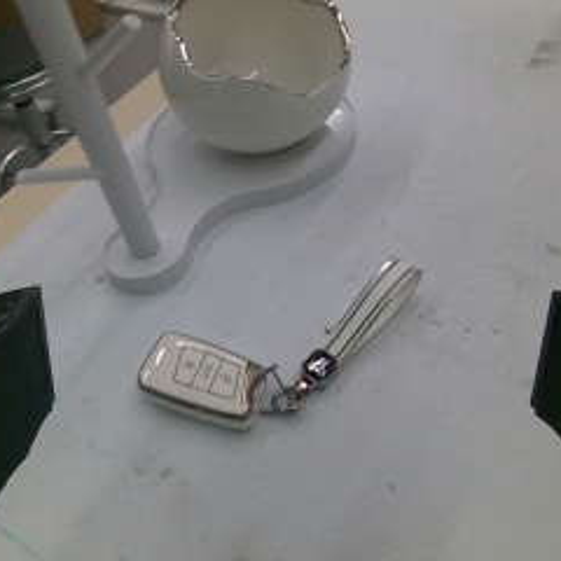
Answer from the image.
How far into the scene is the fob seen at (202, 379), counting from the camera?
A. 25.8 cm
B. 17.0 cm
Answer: A
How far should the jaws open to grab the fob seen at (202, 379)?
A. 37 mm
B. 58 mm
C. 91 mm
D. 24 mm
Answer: A
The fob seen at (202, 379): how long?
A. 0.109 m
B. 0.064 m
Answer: B
